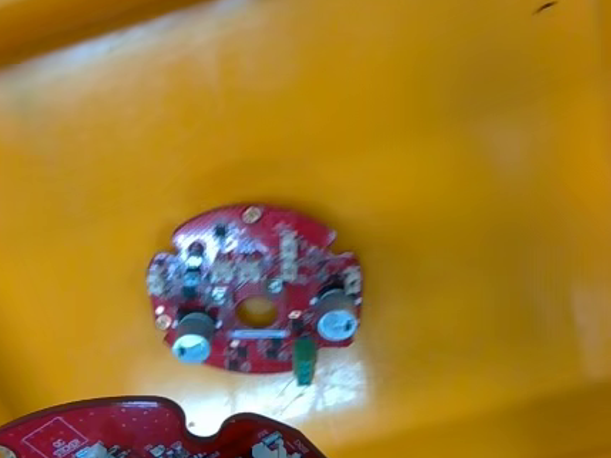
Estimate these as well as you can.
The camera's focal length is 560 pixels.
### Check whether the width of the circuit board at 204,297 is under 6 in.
Yes.

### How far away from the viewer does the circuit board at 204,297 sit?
9.4 in.

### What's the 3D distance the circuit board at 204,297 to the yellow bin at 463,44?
5.7 in.

